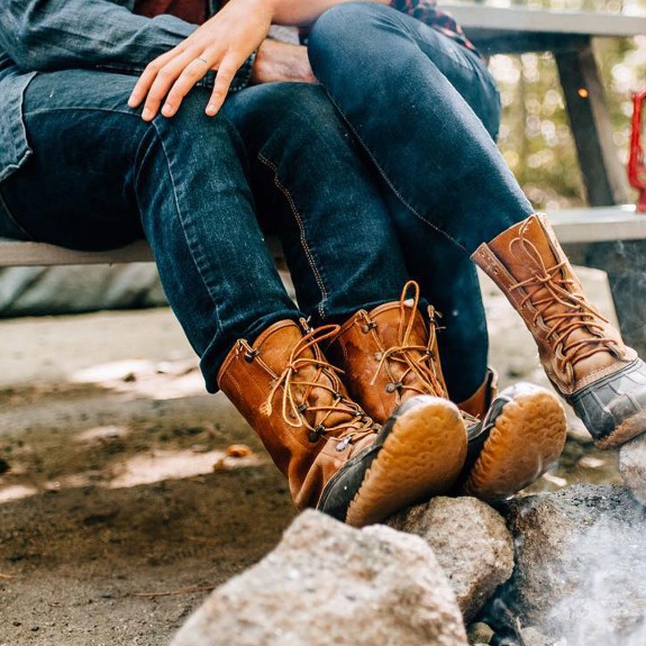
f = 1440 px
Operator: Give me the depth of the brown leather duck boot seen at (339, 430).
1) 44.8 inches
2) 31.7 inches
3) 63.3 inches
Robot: 3
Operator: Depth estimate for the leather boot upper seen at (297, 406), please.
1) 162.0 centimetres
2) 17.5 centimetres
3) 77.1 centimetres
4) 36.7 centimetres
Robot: 1
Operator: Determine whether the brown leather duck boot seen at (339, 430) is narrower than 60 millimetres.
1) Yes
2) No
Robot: 2
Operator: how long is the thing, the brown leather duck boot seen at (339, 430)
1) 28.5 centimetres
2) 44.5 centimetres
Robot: 1
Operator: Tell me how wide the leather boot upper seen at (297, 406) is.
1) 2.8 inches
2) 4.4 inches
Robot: 2
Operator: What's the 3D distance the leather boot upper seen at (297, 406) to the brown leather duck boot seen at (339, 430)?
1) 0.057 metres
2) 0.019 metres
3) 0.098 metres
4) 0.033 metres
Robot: 1
